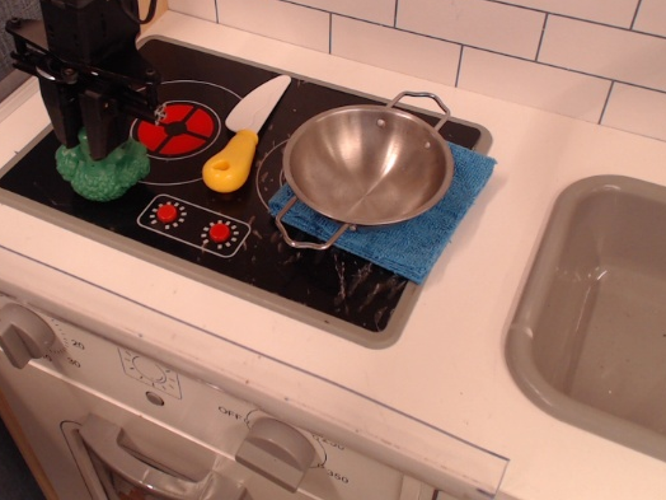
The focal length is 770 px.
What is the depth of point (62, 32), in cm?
39.6
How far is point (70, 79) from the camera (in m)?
0.425
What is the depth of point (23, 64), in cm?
43.9
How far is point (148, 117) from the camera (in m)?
0.411
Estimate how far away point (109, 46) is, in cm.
41.2
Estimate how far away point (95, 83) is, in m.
0.421
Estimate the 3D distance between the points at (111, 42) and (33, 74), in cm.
6.0
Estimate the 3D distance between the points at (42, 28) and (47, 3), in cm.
4.1
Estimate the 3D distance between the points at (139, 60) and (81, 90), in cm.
4.2
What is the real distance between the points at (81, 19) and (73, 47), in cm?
2.0
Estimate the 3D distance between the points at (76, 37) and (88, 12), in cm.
1.5
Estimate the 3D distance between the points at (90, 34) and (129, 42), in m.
0.029
